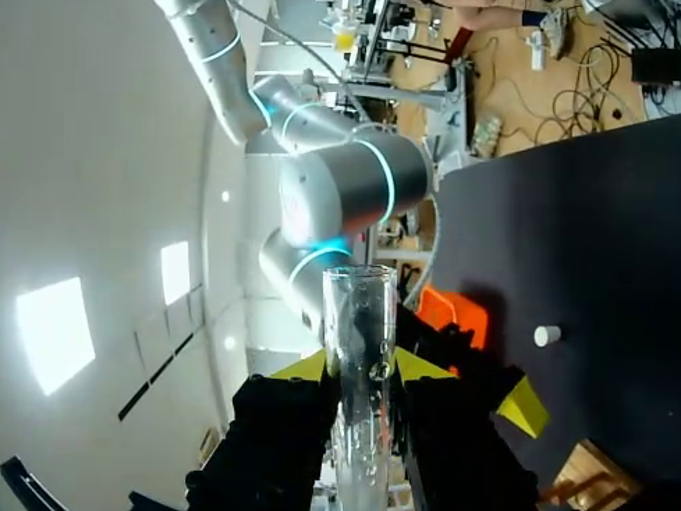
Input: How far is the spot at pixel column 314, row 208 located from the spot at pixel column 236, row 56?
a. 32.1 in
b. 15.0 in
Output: b
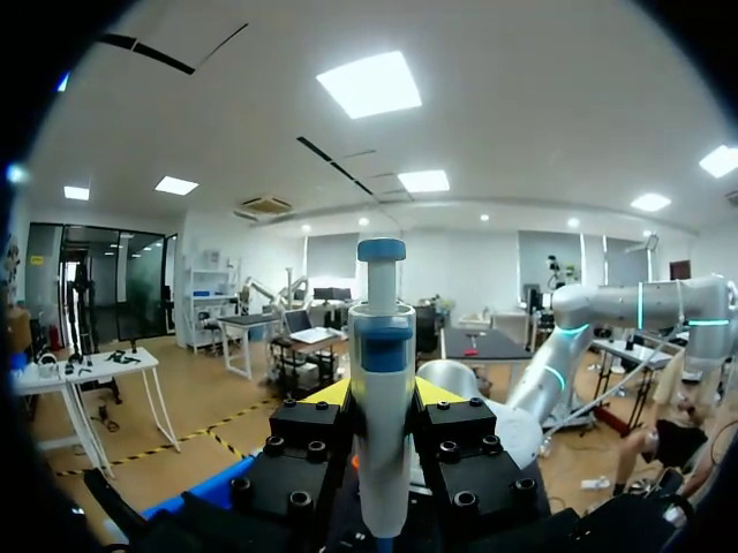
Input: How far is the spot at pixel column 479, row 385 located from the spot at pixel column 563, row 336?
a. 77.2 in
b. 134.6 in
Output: a
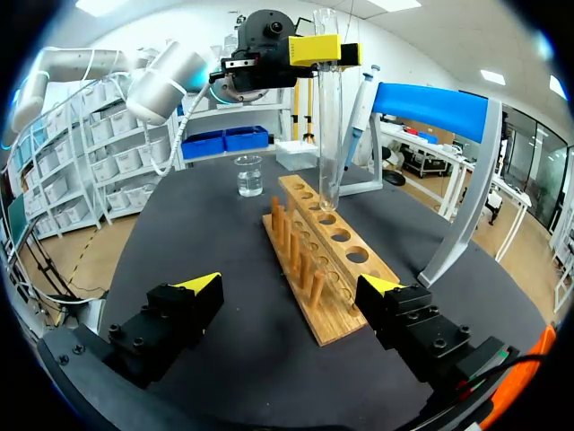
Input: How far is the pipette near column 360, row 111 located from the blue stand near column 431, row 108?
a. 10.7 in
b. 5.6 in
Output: b
